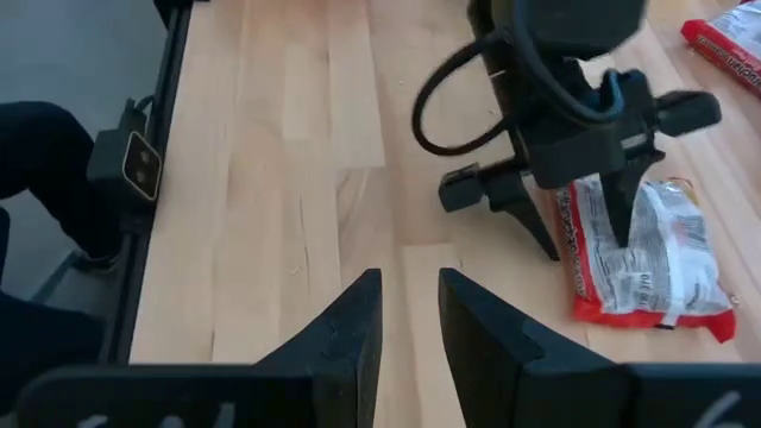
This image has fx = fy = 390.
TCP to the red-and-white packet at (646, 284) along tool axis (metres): 0.144
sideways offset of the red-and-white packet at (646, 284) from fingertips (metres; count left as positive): -0.182
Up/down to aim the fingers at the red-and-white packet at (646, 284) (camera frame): down
